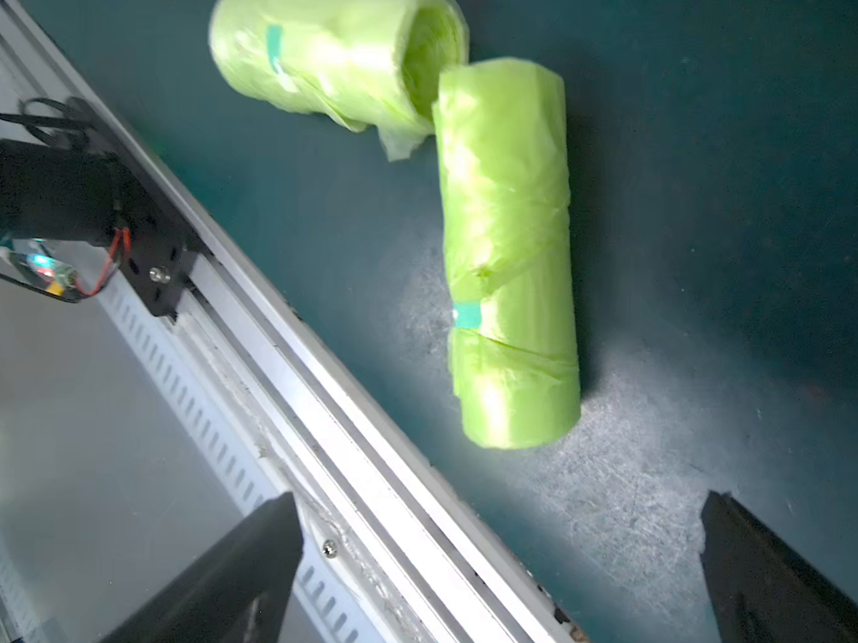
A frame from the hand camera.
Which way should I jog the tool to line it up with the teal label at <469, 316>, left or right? left
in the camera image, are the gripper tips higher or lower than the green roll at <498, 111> Lower
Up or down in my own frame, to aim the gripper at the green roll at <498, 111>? up
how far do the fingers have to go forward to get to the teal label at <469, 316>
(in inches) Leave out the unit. 3.0
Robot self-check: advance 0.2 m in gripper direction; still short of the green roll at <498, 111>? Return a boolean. False
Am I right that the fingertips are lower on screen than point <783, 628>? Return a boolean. False
